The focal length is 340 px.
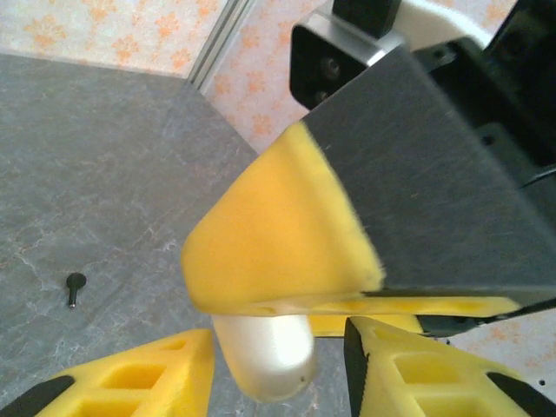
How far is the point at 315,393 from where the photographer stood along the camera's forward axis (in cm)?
40.5

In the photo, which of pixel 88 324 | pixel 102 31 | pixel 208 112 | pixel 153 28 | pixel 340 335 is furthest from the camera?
pixel 208 112

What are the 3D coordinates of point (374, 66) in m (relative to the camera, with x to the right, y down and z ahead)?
(0.022, -0.031, 0.074)

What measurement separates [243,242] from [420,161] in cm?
3.6

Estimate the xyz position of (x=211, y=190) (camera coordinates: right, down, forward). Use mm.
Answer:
(-100, -30, 553)

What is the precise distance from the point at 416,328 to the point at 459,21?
0.330 ft

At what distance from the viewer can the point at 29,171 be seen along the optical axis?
375 millimetres

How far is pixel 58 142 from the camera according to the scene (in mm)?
428

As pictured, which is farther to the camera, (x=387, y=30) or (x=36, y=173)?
(x=36, y=173)

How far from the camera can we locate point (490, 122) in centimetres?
8.3

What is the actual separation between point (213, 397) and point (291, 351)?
0.998 feet

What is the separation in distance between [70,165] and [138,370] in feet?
1.376

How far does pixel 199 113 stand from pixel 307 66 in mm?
607

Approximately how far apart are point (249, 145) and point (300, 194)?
70.0cm

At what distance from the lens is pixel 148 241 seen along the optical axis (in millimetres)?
409

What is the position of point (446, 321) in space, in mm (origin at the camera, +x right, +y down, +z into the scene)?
(55, 36, 108)

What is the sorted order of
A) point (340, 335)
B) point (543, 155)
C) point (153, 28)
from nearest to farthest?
point (543, 155) < point (340, 335) < point (153, 28)

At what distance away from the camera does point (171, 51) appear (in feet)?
2.350

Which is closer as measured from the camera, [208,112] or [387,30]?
[387,30]

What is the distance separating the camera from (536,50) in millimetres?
80

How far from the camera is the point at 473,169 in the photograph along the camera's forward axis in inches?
2.44

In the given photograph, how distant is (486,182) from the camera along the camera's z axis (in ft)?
0.200

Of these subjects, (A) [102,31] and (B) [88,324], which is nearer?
(B) [88,324]
